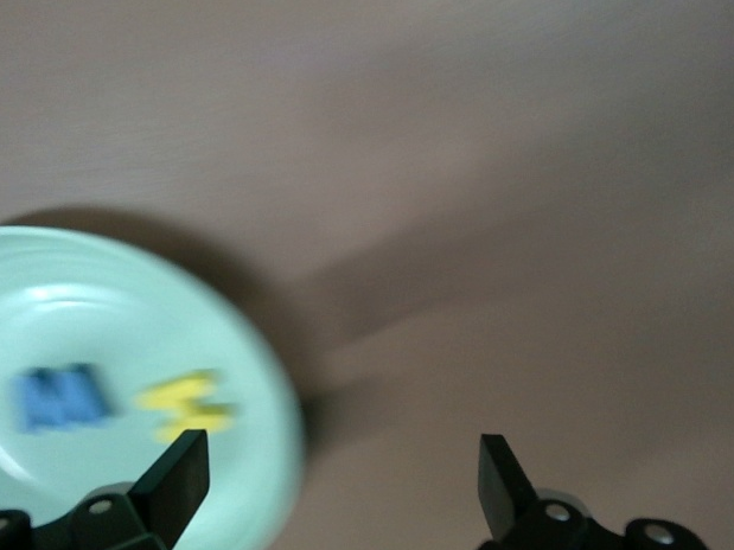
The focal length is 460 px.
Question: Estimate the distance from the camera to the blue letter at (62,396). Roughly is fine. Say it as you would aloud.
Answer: Twenty-one centimetres

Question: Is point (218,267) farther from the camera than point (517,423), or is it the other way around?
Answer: Point (517,423)

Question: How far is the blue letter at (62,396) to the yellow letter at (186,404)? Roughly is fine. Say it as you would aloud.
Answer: Six centimetres

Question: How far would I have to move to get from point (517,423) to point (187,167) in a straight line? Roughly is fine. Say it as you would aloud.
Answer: Twenty centimetres

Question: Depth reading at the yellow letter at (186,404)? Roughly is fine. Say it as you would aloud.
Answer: Twenty-two centimetres

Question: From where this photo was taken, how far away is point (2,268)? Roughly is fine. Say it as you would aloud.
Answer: Nineteen centimetres

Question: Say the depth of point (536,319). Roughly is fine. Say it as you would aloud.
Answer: Twenty-two centimetres

